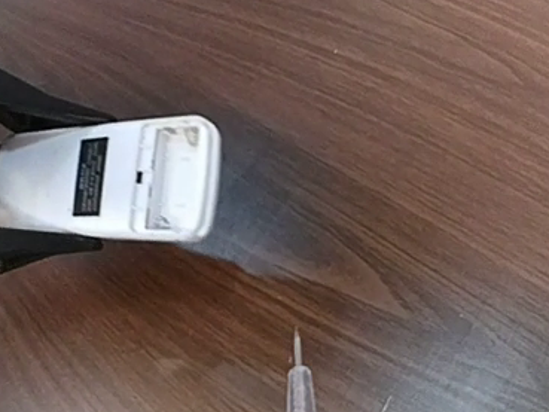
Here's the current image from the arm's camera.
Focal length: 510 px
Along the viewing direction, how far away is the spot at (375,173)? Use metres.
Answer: I'd estimate 0.306 metres.
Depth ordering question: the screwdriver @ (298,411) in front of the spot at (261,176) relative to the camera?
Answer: Yes.
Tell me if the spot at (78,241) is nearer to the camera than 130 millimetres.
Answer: No.
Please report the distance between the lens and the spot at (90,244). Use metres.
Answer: About 0.221 metres.
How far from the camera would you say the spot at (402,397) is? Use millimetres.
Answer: That's 241 millimetres.
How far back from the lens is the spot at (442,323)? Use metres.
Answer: Its depth is about 0.254 metres.
